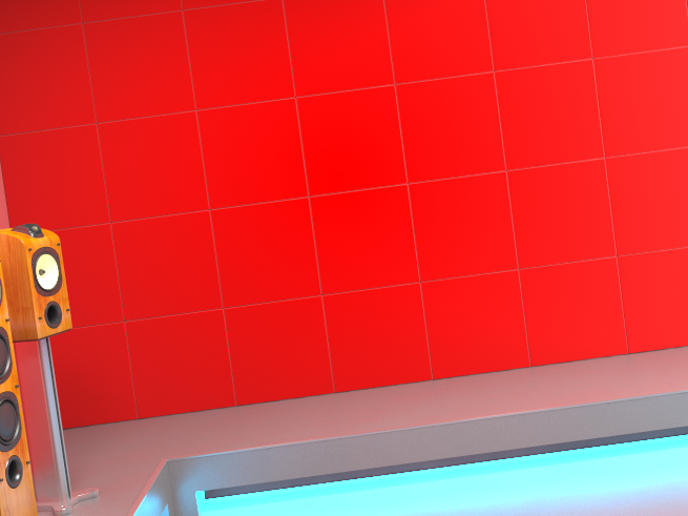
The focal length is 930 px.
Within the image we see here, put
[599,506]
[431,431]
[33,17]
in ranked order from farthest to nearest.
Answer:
[33,17]
[431,431]
[599,506]

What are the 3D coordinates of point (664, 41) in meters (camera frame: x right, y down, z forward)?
(1.60, -1.08, 4.60)

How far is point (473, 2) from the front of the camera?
4.58 m

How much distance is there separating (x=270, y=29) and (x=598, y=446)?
250cm

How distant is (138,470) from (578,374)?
81.5 inches

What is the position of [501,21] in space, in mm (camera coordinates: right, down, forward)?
(786, -1178, 4587)

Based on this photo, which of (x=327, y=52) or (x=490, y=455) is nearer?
(x=490, y=455)

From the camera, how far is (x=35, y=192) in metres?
4.64

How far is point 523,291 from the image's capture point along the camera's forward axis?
471 centimetres

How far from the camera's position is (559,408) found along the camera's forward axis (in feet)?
12.9

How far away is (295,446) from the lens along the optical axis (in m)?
3.95

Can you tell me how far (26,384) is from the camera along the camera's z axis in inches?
137

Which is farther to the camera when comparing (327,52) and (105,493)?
(327,52)

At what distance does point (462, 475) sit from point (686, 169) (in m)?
1.94

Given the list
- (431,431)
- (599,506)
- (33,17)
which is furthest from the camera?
(33,17)

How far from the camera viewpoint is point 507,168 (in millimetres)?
4653

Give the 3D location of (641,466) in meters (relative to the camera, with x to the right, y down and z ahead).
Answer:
(1.21, 0.85, 3.84)

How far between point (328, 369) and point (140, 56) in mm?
1825

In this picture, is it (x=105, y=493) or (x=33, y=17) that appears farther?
(x=33, y=17)

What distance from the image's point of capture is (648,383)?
4.14 metres

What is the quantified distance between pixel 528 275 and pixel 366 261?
0.82m

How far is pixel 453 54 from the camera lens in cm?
460

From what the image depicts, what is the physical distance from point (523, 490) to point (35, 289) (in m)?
2.03
